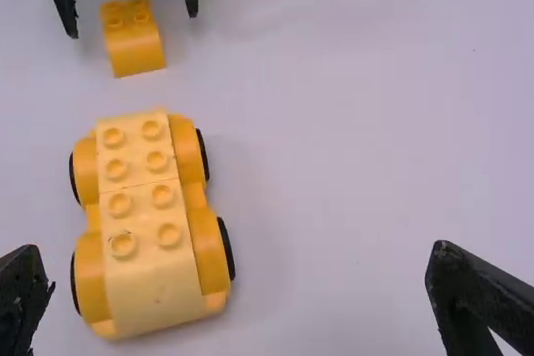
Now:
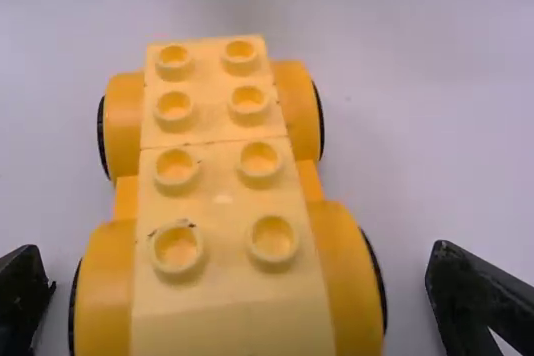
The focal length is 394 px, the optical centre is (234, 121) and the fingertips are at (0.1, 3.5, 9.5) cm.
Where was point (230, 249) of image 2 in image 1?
[148, 241]
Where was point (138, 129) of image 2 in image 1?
[96, 180]
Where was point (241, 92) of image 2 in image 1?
[152, 155]
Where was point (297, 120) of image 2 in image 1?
[187, 160]
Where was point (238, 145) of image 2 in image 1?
[151, 186]
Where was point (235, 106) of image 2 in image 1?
[149, 164]
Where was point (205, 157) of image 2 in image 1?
[134, 195]
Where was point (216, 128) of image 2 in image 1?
[139, 176]
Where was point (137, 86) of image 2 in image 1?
[92, 148]
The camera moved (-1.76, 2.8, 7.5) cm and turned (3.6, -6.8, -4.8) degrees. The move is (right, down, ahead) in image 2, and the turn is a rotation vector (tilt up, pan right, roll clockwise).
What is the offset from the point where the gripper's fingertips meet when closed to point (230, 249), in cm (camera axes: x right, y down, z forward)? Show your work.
Same point in image 1: (148, 241)
Lens distortion: small
Corrected for the turn = (148, 241) rotated by (-3.6, 6.8, 4.8) degrees = (184, 260)
Disparity in x = 184 - 230 = -46 px
Pixels from centre = 184 - 234 = -50 px
Depth = (focal length * move right - pixels from centre * move ahead) / disparity = (394 * (-1.76) - (-50) * 7.5) / (-46) = (-693.44 - (-375)) / (-46) = -318.44 / (-46) = 6.9 cm
Right of the camera = (x - centre x) * depth / focal length = (230 - 234) * 6.9 / 394 = -0.1 cm
Down from the camera = (y - centre y) * depth / focal length = (249 - 121) * 6.9 / 394 = 2.2 cm
Offset = (right, down, depth) - fingertips = (-0.1, 2.2, 6.9) - (0.1, 3.5, 9.5) = (-0.2, -1.3, -2.6) cm
Would closing now pinch that exact spot? no
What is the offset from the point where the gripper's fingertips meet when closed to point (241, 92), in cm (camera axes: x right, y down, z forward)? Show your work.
Same point in image 1: (152, 155)
Lens distortion: small
Corrected for the turn = (152, 155) rotated by (-3.6, 6.8, 4.8) degrees = (196, 174)
Disparity in y = 174 - 92 = 82 px
Pixels from centre = 174 - 121 = 53 px
Depth = (focal length * move down - pixels from centre * move ahead) / disparity = (394 * 2.8 - 53 * 7.5) / 82 = (1103.2 - 397.5) / 82 = 705.7 / 82 = 8.6 cm
Right of the camera = (x - centre x) * depth / focal length = (241 - 234) * 8.6 / 394 = 0.2 cm
Down from the camera = (y - centre y) * depth / focal length = (92 - 121) * 8.6 / 394 = -0.6 cm
Offset = (right, down, depth) - fingertips = (0.2, -0.6, 8.6) - (0.1, 3.5, 9.5) = (0.1, -4.1, -0.9) cm
Would closing now pinch that exact spot? no
